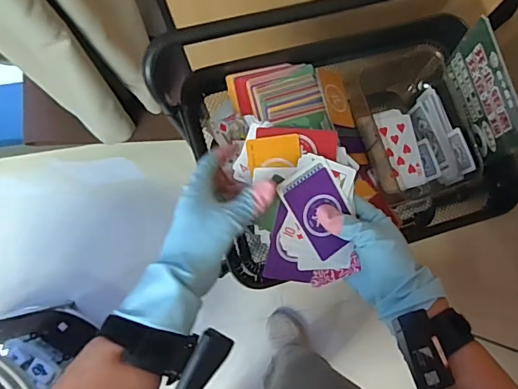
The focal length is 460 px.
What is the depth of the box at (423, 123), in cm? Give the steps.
Opposite edges: (398, 54), (444, 187)
Real span ≈ 19.3 cm
Apparent span = √((444 - 398)² + (187 - 54)²) = 141 px
Distance = focal length · real span / apparent span = 460 · 19.3 / 141 = 63.0 cm
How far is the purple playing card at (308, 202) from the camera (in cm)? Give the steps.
Opposite edges: (317, 157), (317, 269)
Real span ≈ 11.5 cm
Apparent span = 269 - 157 = 112 px
Distance = focal length · real span / apparent span = 460 · 11.5 / 112 = 47.2 cm
